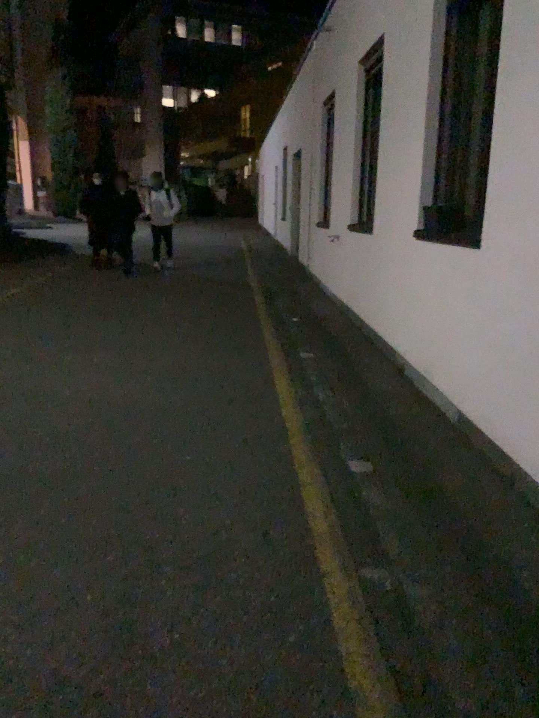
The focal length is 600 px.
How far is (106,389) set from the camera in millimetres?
4285

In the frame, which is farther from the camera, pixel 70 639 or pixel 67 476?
pixel 67 476

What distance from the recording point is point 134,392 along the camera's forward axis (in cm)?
427

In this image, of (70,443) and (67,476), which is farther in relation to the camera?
(70,443)

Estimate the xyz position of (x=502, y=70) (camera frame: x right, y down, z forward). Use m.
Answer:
(1.12, -1.34, 2.88)

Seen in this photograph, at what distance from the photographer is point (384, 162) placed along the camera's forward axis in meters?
4.88

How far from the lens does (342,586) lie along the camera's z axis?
2248 mm

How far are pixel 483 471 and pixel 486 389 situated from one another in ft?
1.36

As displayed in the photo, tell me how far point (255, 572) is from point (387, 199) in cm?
342

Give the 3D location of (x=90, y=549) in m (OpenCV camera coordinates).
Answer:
(-0.71, 0.79, 2.39)

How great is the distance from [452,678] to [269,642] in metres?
0.57

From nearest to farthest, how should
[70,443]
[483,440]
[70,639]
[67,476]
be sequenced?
[70,639]
[67,476]
[483,440]
[70,443]

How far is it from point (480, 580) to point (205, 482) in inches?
53.7

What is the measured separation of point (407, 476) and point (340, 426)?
77cm

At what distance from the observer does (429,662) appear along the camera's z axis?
6.18 feet

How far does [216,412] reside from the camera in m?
3.99

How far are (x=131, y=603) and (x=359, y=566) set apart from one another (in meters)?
0.88

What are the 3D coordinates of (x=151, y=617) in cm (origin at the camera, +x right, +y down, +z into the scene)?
(-39, 90, 204)

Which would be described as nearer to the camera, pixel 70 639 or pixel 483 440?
pixel 70 639

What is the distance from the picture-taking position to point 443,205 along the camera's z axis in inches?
168

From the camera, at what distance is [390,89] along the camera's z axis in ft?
15.5

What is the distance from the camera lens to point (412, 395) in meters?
4.19

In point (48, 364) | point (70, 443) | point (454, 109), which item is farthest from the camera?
point (48, 364)
